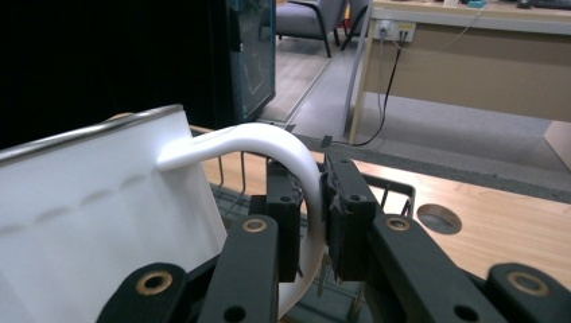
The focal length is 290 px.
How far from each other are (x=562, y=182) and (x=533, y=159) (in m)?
0.207

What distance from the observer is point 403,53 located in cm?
136.2

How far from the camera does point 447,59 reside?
1.329 meters

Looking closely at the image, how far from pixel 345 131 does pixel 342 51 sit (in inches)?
77.95

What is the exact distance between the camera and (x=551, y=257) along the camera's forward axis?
305 millimetres

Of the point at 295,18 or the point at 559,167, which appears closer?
the point at 559,167

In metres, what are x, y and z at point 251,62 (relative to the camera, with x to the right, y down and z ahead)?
(-0.199, -0.580, 1.720)

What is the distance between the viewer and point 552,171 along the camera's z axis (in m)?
1.605

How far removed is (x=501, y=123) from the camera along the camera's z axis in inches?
81.55

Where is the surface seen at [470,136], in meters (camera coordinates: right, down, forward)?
(1.218, -0.161, 1.909)

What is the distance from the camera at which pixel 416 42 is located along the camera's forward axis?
4.338 feet

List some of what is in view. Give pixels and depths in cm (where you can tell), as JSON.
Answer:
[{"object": "curved white handle", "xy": [296, 162]}, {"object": "basket wires", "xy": [393, 187]}, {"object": "desk", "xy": [472, 61], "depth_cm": 130.5}]

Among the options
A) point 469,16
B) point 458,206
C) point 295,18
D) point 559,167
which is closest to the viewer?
point 458,206

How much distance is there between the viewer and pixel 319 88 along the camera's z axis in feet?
8.180

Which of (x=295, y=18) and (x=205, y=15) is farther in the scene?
(x=295, y=18)

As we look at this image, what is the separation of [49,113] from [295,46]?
3.013 meters

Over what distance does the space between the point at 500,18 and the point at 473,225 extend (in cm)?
124.1

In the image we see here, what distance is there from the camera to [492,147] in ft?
5.910
